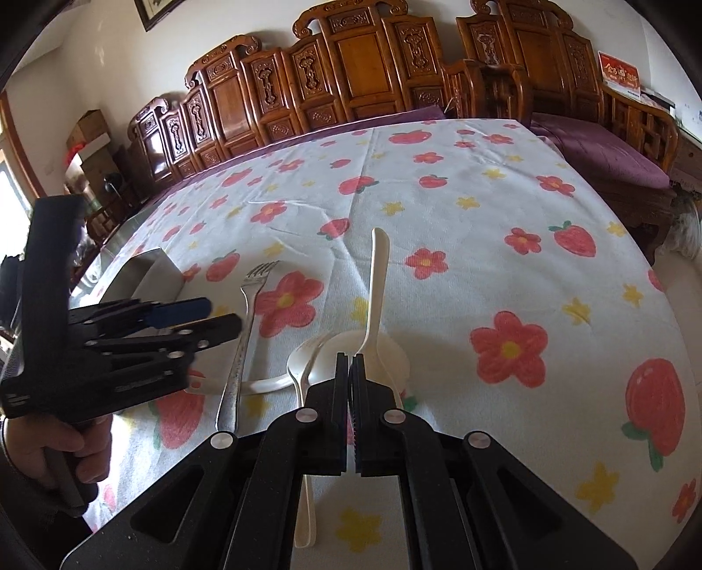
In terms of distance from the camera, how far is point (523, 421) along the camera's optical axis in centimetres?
11.8

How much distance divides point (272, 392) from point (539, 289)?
0.210m

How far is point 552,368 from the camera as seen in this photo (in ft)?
0.427

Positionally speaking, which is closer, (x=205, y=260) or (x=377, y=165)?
(x=205, y=260)

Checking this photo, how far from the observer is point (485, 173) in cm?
28.5

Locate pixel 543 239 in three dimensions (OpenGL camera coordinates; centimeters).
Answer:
(17.7, 5.2, -19.6)

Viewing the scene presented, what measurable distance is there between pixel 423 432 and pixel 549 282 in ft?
0.568

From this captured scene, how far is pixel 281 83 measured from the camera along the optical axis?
0.945 meters

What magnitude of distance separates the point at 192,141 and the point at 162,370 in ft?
5.483

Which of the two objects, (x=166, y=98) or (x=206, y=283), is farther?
(x=166, y=98)

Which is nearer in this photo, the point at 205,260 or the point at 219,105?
the point at 205,260

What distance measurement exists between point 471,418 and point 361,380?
0.264 ft

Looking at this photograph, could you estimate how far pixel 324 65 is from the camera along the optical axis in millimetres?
866

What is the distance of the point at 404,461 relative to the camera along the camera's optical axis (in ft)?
0.204

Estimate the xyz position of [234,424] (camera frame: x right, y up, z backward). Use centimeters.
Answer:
(-8.1, -9.1, -16.4)

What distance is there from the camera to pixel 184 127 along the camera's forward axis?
1.147 meters

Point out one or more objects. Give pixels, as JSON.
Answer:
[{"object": "white plastic utensil", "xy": [376, 285]}, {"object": "purple cushioned bench", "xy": [614, 149]}, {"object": "tray", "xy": [145, 276]}]

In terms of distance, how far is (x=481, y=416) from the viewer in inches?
5.08
